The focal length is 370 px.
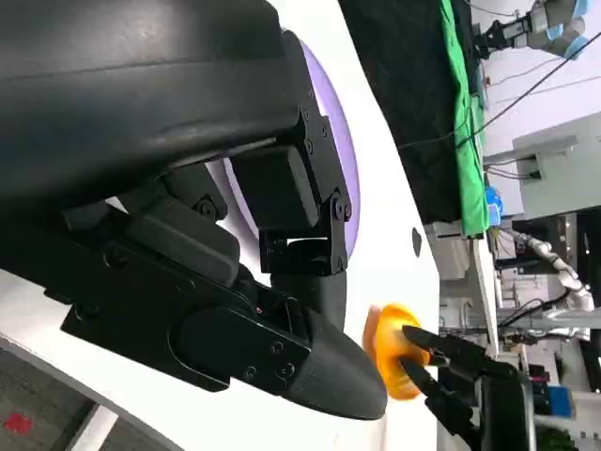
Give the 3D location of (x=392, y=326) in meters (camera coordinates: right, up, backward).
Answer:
(0.093, -0.106, -0.394)

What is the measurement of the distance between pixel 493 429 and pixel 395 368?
0.401 feet

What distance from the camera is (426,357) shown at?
375 millimetres

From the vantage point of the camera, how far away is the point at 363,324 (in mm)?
393

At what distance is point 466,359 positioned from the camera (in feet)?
1.038

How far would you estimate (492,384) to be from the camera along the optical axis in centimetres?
27.5

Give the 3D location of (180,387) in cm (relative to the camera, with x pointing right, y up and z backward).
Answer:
(-6.3, -8.1, -18.5)

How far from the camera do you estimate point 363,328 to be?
1.285 ft

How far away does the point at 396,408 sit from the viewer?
453 mm

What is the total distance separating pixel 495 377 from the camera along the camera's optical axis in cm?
28.2

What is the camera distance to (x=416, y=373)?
0.358m
